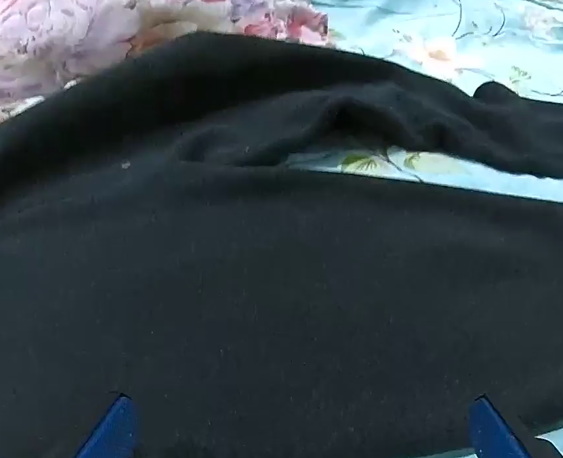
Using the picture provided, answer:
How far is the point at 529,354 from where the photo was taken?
14.0 cm

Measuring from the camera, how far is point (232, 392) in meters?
0.141

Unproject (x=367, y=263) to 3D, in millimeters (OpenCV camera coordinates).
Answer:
(39, 15, 180)

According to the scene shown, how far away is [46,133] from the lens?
247 mm

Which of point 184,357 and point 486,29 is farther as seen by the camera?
point 486,29

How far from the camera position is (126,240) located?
0.201m

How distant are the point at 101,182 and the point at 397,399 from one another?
0.216 metres

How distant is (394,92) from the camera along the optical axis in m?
0.261

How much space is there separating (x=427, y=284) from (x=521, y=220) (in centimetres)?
7.6

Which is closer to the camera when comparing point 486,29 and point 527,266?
point 527,266

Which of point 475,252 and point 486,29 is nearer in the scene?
point 475,252

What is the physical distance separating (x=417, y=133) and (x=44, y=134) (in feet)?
0.839

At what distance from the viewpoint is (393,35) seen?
43.0 cm

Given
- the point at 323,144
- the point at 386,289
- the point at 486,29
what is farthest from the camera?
the point at 486,29

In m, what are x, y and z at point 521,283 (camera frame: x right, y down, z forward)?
(0.113, 0.023, 0.165)

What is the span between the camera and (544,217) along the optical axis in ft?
0.629

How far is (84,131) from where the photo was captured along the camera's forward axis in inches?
10.10

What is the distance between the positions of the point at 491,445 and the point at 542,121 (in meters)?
0.296

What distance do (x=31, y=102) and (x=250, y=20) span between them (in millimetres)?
244

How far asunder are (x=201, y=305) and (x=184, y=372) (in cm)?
3.2

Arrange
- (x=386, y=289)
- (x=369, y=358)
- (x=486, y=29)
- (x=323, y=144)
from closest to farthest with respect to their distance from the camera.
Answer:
(x=369, y=358) < (x=386, y=289) < (x=323, y=144) < (x=486, y=29)

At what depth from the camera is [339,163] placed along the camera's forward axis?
0.250m

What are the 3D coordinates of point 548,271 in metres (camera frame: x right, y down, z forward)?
(0.132, 0.017, 0.169)
